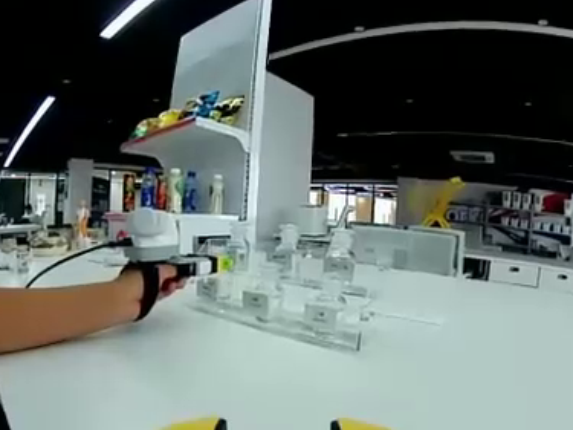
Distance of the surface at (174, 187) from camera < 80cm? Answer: No
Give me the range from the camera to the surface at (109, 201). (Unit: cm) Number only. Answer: 667.9
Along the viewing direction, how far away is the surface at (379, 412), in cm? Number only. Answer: 24.4
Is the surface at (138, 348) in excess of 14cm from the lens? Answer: Yes
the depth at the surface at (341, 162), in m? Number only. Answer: 5.610
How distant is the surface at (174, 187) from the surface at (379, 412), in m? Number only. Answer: 1.110
